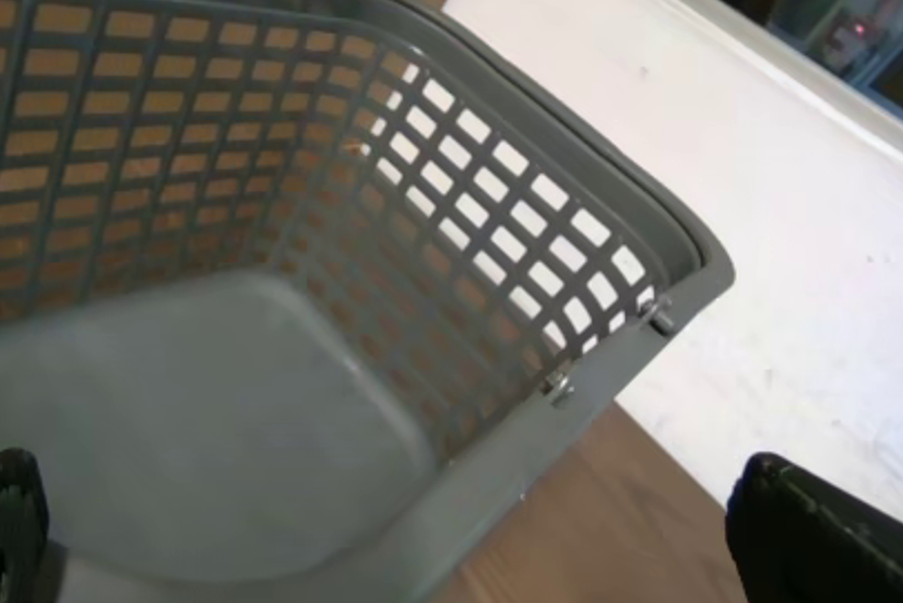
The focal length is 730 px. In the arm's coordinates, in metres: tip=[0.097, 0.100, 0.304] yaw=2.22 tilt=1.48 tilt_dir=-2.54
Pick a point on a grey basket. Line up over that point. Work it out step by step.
Grey basket: at (223, 170)
Spot straight below the gripper: below the picture
Offset right in the picture ≈ -0.027 m
Offset up in the picture ≈ 0.372 m
Picture right, in the arm's axes = (cos(yaw), sin(yaw)) = (cos(2.22), sin(2.22)) = (-0.605, 0.797)
Picture up, in the arm's axes = (-sin(yaw), cos(yaw)) = (-0.797, -0.605)
Move = offset right * picture right + offset up * picture up = -0.027 * (-0.605, 0.797) + 0.372 * (-0.797, -0.605) = (-0.280, -0.247) m
Goal = tip + move = (0.097, 0.100) + (-0.280, -0.247) = (-0.183, -0.147) m
Distance to move = sqrt((-0.280)^2 + (-0.247)^2) = 0.373 m
Lined up already (within 0.02 m)? 0.373 >= 0.02, so no
